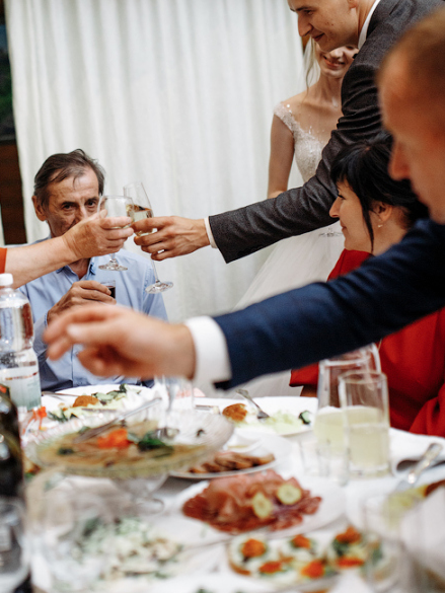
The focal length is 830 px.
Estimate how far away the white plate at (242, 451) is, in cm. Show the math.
Endpoints: (172, 471), (288, 454)
True size ≈ 21.7 cm
Size in pixels = √((288 - 172)² + (471 - 454)²) = 117 px
Depth = focal length · true size / size in pixels = 830 · 21.7 / 117 = 153.9 cm
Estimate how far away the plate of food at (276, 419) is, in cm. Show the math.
Endpoints: (222, 413), (314, 417)
True size ≈ 19.6 cm
Size in pixels = √((314 - 222)² + (417 - 413)²) = 92 px
Depth = focal length · true size / size in pixels = 830 · 19.6 / 92 = 176.8 cm
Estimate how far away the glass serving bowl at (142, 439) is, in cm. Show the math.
Endpoints: (38, 466), (231, 422)
True size ≈ 32.4 cm
Size in pixels = √((231 - 38)² + (466 - 422)²) = 198 px
Depth = focal length · true size / size in pixels = 830 · 32.4 / 198 = 135.8 cm
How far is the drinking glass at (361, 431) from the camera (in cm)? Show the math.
Endpoints: (362, 371), (367, 476)
True size ≈ 17.4 cm
Size in pixels = √((367 - 362)² + (476 - 371)²) = 105 px
Depth = focal length · true size / size in pixels = 830 · 17.4 / 105 = 137.5 cm
